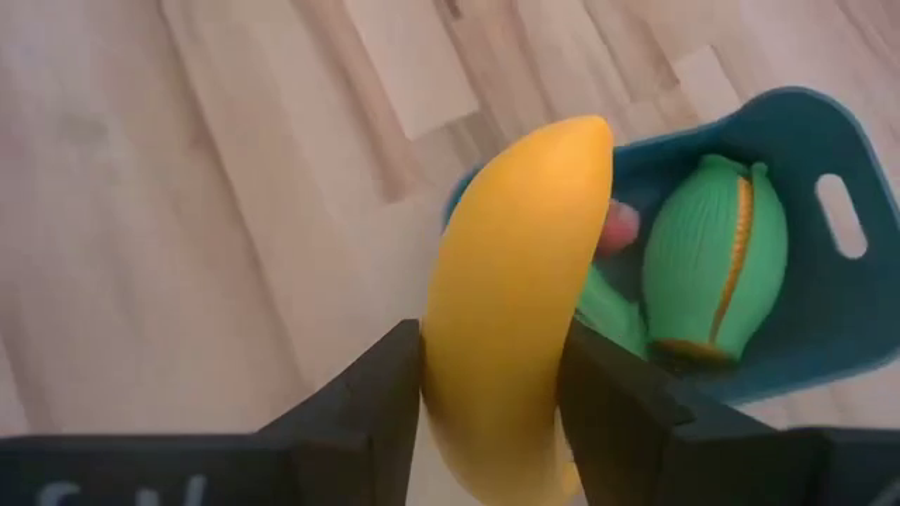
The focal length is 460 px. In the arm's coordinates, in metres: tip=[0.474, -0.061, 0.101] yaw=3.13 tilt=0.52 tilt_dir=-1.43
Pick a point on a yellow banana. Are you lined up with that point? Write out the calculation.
Yellow banana: at (513, 253)
Going straight down, the gripper lands at: (489, 333)
Offset right in the picture ≈ 0.005 m
Offset up in the picture ≈ 0.014 m
Picture right, in the arm's axes = (cos(yaw), sin(yaw)) = (cos(3.13), sin(3.13)) = (-1.000, 0.012)
Picture up, in the arm's axes = (-sin(yaw), cos(yaw)) = (-0.012, -1.000)
Move = offset right × picture right + offset up × picture up = 0.005 × (-1.000, 0.012) + 0.014 × (-0.012, -1.000) = (-0.005, -0.014) m
New position = tip + move = (0.474, -0.061) + (-0.005, -0.014) = (0.469, -0.075) m
Distance to move = √((-0.005)² + (-0.014)²) = 0.015 m
Lined up (within 0.02 m)? 0.015 < 0.02, so yes
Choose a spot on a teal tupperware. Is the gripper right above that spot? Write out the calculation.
Teal tupperware: at (830, 169)
Going straight down, the gripper lands at: (489, 333)
Offset right in the picture ≈ 0.135 m
Offset up in the picture ≈ 0.063 m
Picture right, in the arm's axes = (cos(yaw), sin(yaw)) = (cos(3.13), sin(3.13)) = (-1.000, 0.012)
Picture up, in the arm's axes = (-sin(yaw), cos(yaw)) = (-0.012, -1.000)
Move = offset right × picture right + offset up × picture up = 0.135 × (-1.000, 0.012) + 0.063 × (-0.012, -1.000) = (-0.136, -0.061) m
New position = tip + move = (0.474, -0.061) + (-0.136, -0.061) = (0.338, -0.122) m
Distance to move = √((-0.136)² + (-0.061)²) = 0.149 m
Lined up (within 0.02 m)? 0.149 ≥ 0.02, so no
